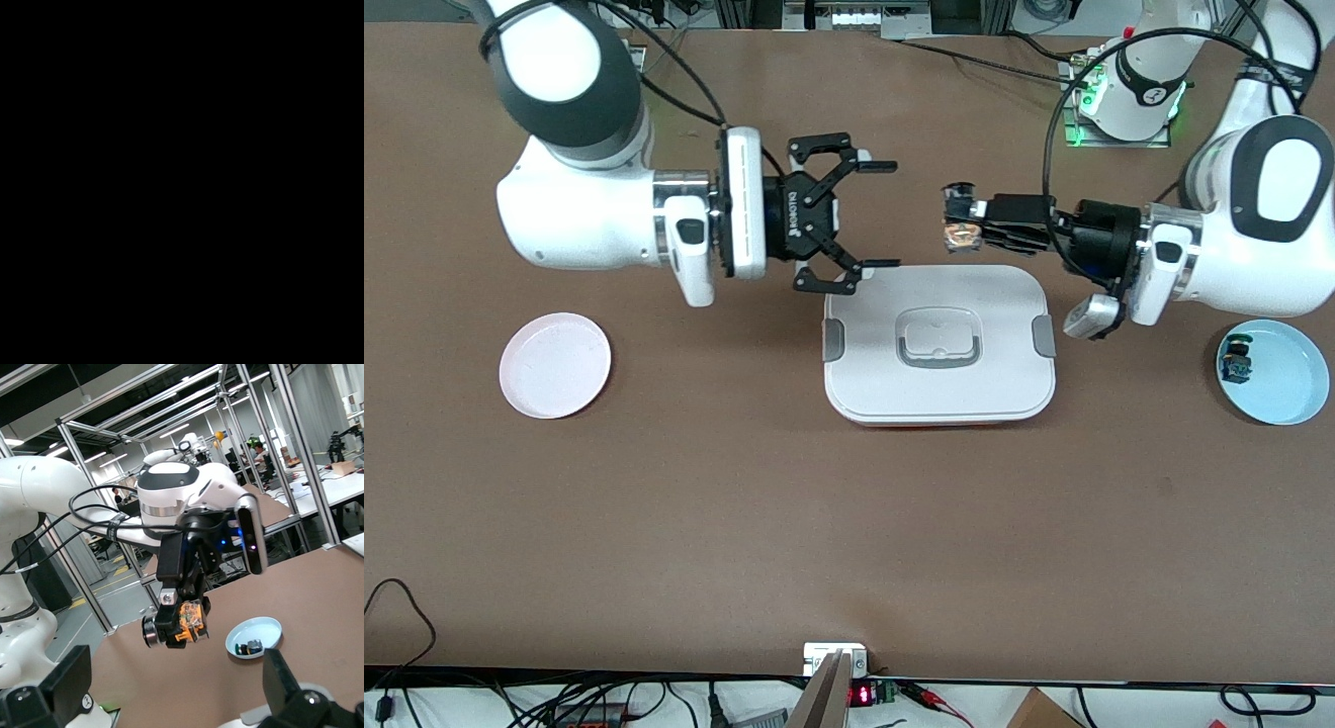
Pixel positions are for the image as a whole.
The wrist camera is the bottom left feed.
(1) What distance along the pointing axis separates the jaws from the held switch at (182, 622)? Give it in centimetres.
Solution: 23.6 centimetres
